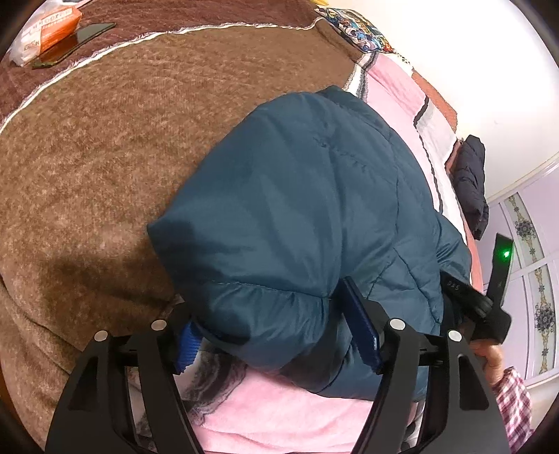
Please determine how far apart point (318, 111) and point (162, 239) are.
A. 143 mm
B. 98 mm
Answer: A
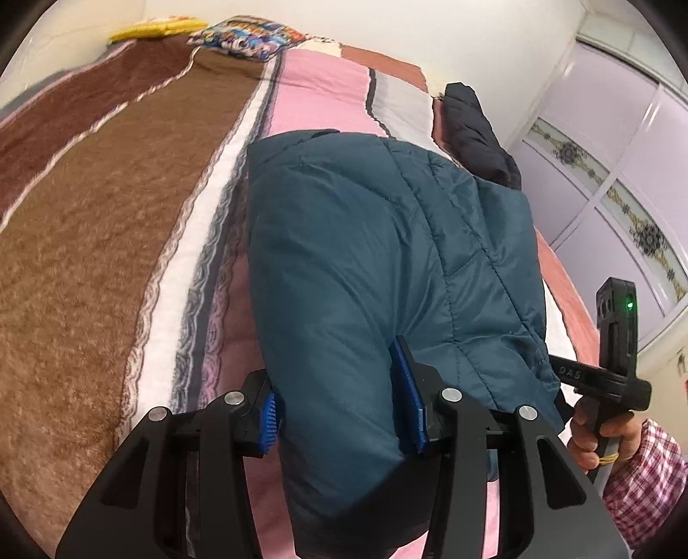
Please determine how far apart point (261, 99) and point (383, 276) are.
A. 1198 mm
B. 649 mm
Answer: B
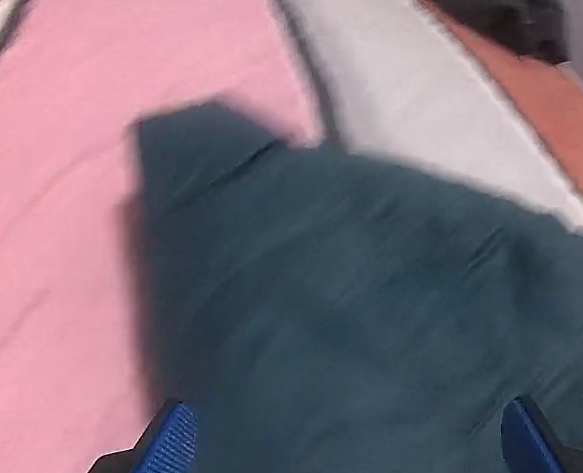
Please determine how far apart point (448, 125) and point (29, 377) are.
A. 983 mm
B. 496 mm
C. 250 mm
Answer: B
